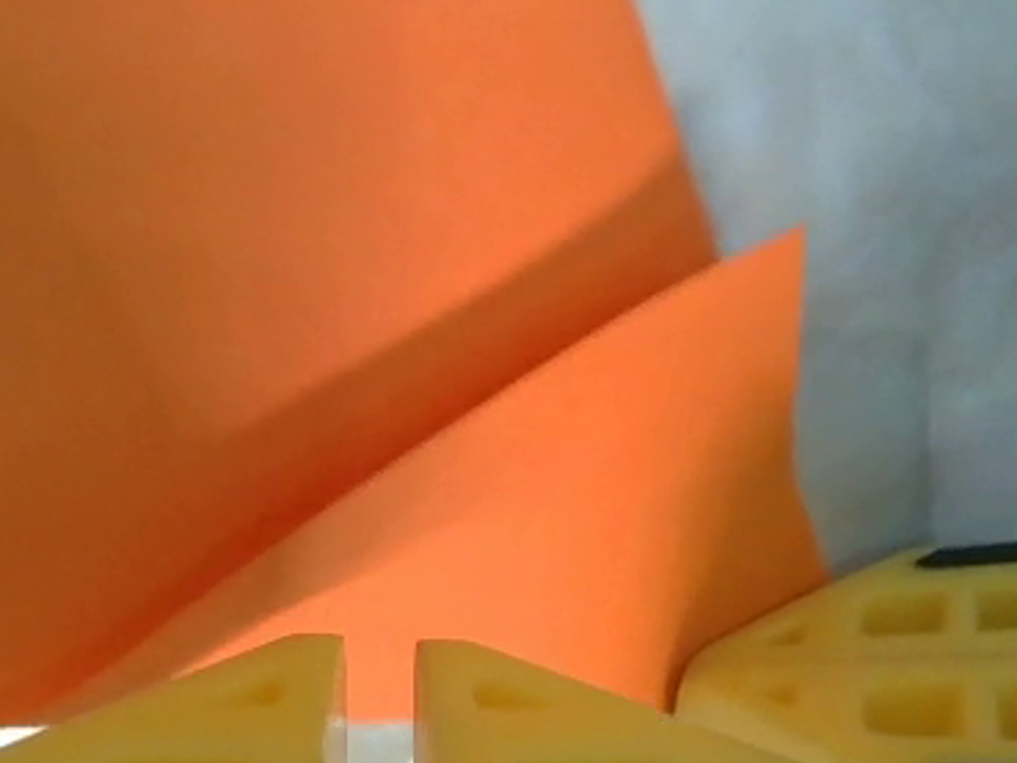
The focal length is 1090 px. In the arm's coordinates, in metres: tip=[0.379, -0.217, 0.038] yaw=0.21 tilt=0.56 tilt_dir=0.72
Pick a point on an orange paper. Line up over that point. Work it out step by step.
Orange paper: at (89, 92)
Where the gripper would land: (281, 586)
Gap right in the picture ≈ -0.018 m
Gap up in the picture ≈ 0.051 m
Picture right, in the arm's axes = (cos(yaw), sin(yaw)) = (cos(0.21), sin(0.21)) = (0.978, 0.208)
Picture up, in the arm's axes = (-sin(yaw), cos(yaw)) = (-0.208, 0.978)
Move = gap right · picture right + gap up · picture up = -0.018 · (0.978, 0.208) + 0.051 · (-0.208, 0.978) = (-0.028, 0.046) m
Goal = tip + move = (0.379, -0.217) + (-0.028, 0.046) = (0.351, -0.171) m
Length of the move = √((-0.028)² + 0.046²) = 0.054 m
Lined up before the move (within 0.02 m)? 0.054 ≥ 0.02, so no
